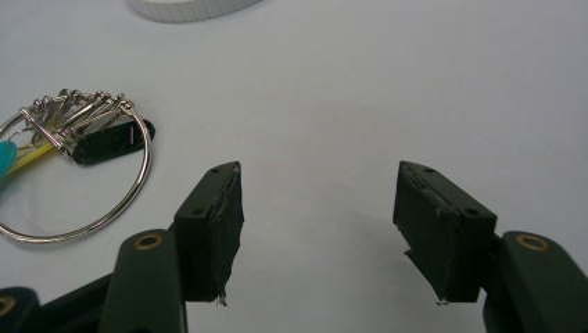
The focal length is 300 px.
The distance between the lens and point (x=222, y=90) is 18.4 centimeters.
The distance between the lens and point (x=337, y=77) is 17.5 centimeters.
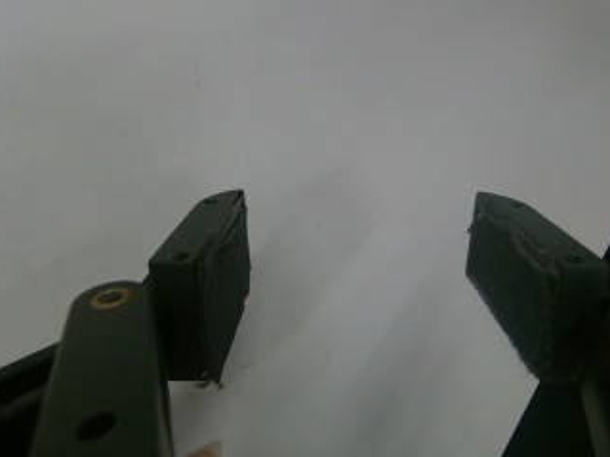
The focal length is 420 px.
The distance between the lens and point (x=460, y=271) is 15.4 centimeters.
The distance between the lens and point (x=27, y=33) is 14.1 centimeters.
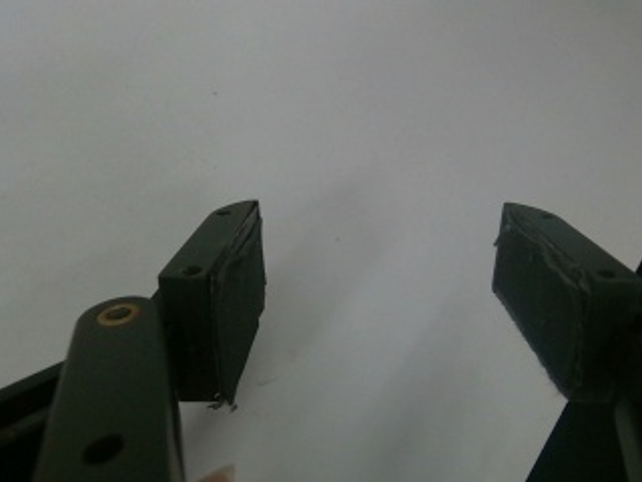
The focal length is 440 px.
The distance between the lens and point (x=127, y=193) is 13.8 centimeters.
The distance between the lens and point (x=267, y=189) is 14.9 centimeters.
